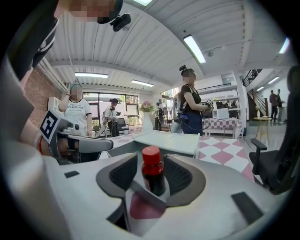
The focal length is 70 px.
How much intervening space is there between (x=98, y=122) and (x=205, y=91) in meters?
5.839

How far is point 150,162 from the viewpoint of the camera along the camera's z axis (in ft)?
0.363

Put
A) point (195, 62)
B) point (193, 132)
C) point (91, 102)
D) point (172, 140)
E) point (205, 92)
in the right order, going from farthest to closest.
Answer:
point (91, 102)
point (205, 92)
point (195, 62)
point (193, 132)
point (172, 140)

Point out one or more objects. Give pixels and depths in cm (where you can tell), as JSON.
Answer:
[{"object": "bottle", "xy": [153, 171]}, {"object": "box", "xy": [169, 141], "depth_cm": 23.3}]

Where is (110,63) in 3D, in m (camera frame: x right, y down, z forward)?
(-1.413, -1.964, 1.935)

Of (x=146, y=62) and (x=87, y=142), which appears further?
(x=146, y=62)

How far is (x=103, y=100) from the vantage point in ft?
12.382

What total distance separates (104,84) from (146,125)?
4.255 metres

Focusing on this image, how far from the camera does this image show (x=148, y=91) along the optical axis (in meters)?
5.019

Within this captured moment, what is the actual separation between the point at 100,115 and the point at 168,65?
4329mm

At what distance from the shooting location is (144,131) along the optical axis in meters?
0.630

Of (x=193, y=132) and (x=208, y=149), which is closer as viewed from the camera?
(x=208, y=149)

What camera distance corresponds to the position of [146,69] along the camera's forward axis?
2.626 meters

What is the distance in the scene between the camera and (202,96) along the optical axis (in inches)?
124.03

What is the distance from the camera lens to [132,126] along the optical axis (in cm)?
436.4

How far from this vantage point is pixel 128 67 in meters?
2.367

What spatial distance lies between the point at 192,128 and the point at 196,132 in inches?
2.52

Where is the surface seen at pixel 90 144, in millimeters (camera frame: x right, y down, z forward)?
(-124, 54, 116)
